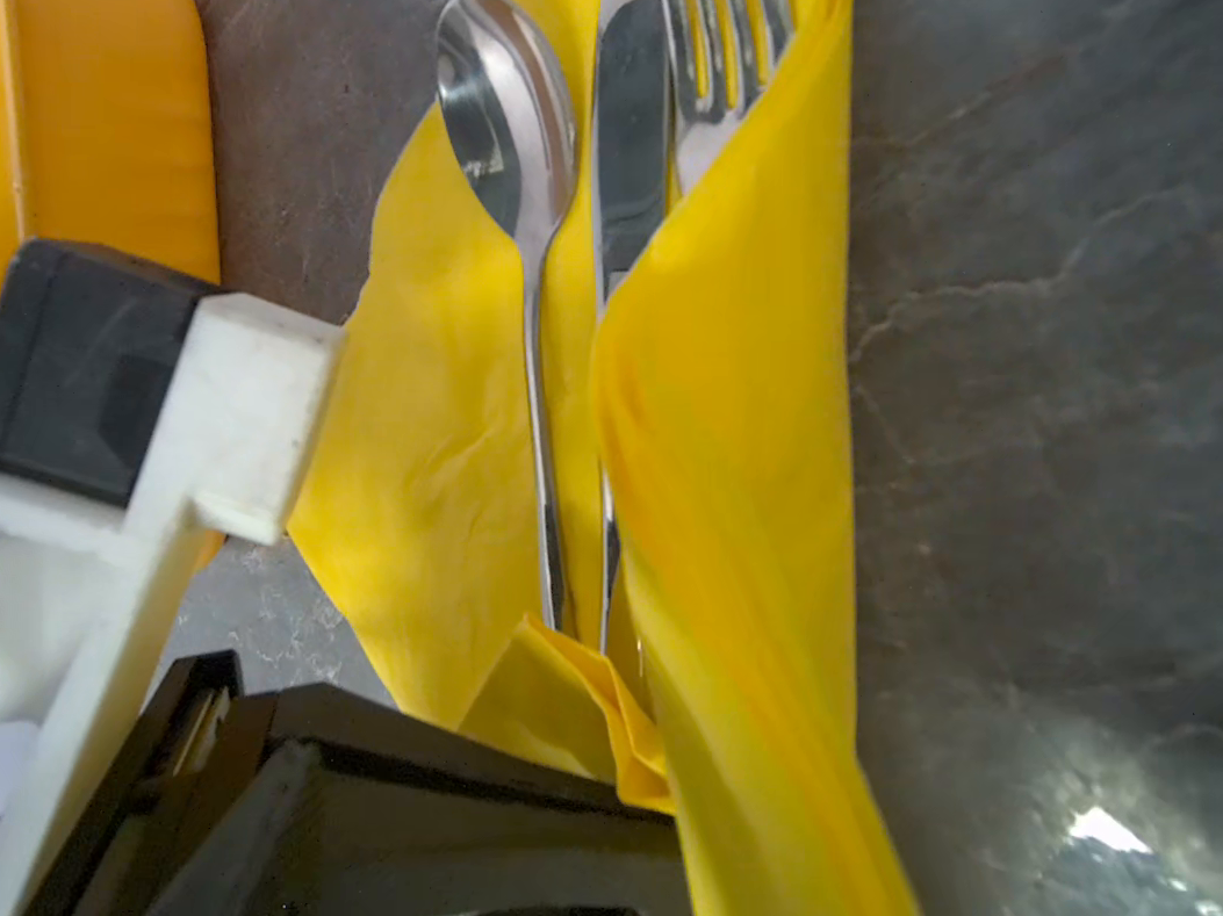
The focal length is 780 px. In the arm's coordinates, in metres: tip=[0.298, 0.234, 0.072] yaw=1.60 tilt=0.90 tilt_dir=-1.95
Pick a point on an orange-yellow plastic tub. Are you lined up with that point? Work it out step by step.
Orange-yellow plastic tub: pixel (70, 43)
Going straight down, the gripper lands at: (769, 626)
Gap right in the picture ≈ -0.214 m
Gap up in the picture ≈ 0.114 m
Picture right, in the arm's axes = (cos(yaw), sin(yaw)) = (cos(1.60), sin(1.60)) = (-0.029, 1.000)
Picture up, in the arm's axes = (-sin(yaw), cos(yaw)) = (-1.000, -0.029)
Move = gap right × picture right + gap up × picture up = -0.214 × (-0.029, 1.000) + 0.114 × (-1.000, -0.029) = (-0.108, -0.217) m
New position = tip + move = (0.298, 0.234) + (-0.108, -0.217) = (0.190, 0.017) m
Distance to move = √((-0.108)² + (-0.217)²) = 0.242 m
Lined up (within 0.02 m)? 0.242 ≥ 0.02, so no
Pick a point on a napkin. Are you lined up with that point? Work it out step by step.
Napkin: pixel (426, 416)
Going straight down, the gripper lands at: (769, 626)
Gap right in the picture ≈ -0.095 m
Gap up in the picture ≈ 0.018 m
Picture right, in the arm's axes = (cos(yaw), sin(yaw)) = (cos(1.60), sin(1.60)) = (-0.029, 1.000)
Picture up, in the arm's axes = (-sin(yaw), cos(yaw)) = (-1.000, -0.029)
Move = gap right × picture right + gap up × picture up = -0.095 × (-0.029, 1.000) + 0.018 × (-1.000, -0.029) = (-0.015, -0.096) m
New position = tip + move = (0.298, 0.234) + (-0.015, -0.096) = (0.283, 0.138) m
Distance to move = √((-0.015)² + (-0.096)²) = 0.097 m
Lined up (within 0.02 m)? 0.097 ≥ 0.02, so no
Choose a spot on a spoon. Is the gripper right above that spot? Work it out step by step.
Spoon: pixel (503, 92)
Going straight down, the gripper lands at: (769, 626)
Gap right in the picture ≈ -0.050 m
Gap up in the picture ≈ 0.085 m
Picture right, in the arm's axes = (cos(yaw), sin(yaw)) = (cos(1.60), sin(1.60)) = (-0.029, 1.000)
Picture up, in the arm's axes = (-sin(yaw), cos(yaw)) = (-1.000, -0.029)
Move = gap right × picture right + gap up × picture up = -0.050 × (-0.029, 1.000) + 0.085 × (-1.000, -0.029) = (-0.084, -0.052) m
New position = tip + move = (0.298, 0.234) + (-0.084, -0.052) = (0.214, 0.182) m
Distance to move = √((-0.084)² + (-0.052)²) = 0.099 m
Lined up (within 0.02 m)? 0.099 ≥ 0.02, so no
